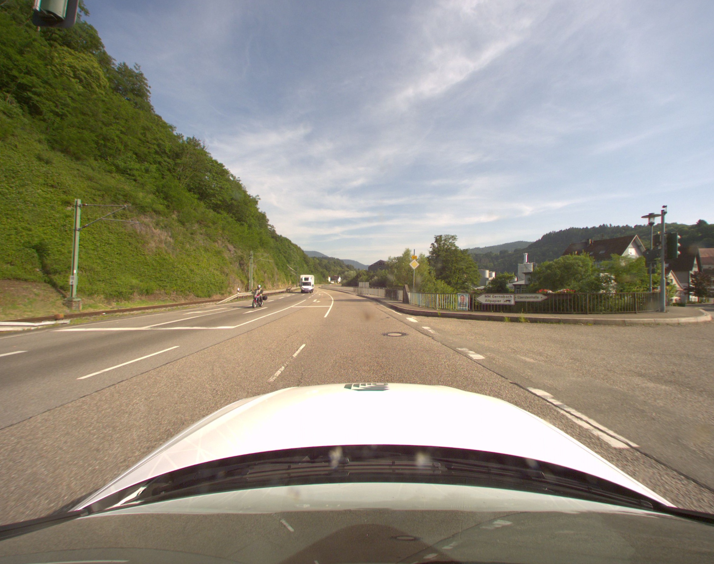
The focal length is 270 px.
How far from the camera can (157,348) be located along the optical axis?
281 inches

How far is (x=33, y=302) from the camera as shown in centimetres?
1761

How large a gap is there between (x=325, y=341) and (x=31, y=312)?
21.2 meters

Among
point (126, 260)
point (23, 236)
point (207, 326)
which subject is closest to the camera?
point (207, 326)

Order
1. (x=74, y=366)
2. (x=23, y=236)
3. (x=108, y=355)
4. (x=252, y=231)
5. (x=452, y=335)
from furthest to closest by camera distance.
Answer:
(x=252, y=231) > (x=23, y=236) > (x=452, y=335) > (x=108, y=355) > (x=74, y=366)

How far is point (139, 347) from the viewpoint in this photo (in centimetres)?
727

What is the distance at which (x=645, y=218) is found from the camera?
14.4 meters

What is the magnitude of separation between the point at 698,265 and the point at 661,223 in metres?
109

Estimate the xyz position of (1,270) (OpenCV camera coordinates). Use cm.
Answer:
(-2345, -73, 1826)

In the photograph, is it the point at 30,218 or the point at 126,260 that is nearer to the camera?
the point at 30,218

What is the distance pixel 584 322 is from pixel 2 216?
37.7 metres

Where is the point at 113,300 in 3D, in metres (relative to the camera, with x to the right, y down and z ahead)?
(-20.00, 1.48, 22.54)

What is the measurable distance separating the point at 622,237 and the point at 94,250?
96721 mm

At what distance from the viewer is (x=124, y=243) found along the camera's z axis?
95.2ft

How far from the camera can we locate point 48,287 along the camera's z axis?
64.3ft

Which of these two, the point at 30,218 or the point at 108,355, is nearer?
the point at 108,355

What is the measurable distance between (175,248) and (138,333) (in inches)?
1270

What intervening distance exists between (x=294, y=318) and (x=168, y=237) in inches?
1278

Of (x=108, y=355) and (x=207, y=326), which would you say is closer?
(x=108, y=355)

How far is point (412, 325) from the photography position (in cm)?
1064

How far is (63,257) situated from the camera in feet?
73.2

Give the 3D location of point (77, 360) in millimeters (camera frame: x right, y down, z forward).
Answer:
(-6091, 1696, 6005)

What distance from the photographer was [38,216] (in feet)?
75.9
